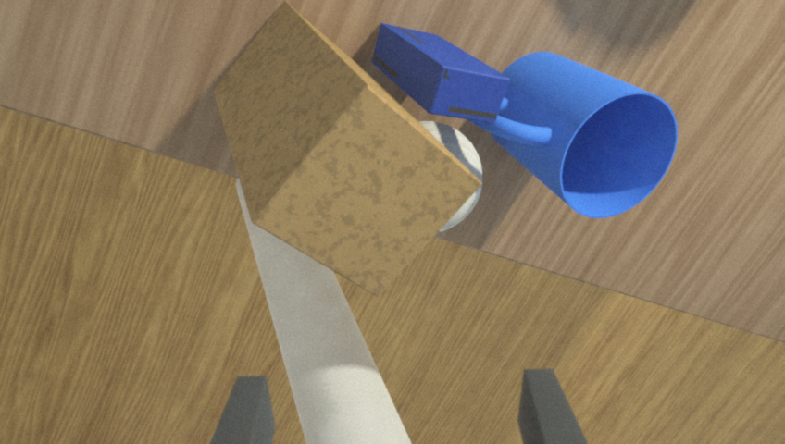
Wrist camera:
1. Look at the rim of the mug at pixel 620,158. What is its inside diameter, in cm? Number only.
7.1
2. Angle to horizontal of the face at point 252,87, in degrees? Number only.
90
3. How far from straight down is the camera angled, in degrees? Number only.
35
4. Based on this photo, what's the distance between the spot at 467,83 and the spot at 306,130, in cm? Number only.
9.6
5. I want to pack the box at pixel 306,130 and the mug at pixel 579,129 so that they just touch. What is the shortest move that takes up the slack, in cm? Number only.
4.1
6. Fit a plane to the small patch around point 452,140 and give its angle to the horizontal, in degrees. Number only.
65
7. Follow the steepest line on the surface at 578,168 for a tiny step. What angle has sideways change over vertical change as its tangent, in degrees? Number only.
2
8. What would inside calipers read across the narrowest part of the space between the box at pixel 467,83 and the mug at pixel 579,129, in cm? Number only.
0.7
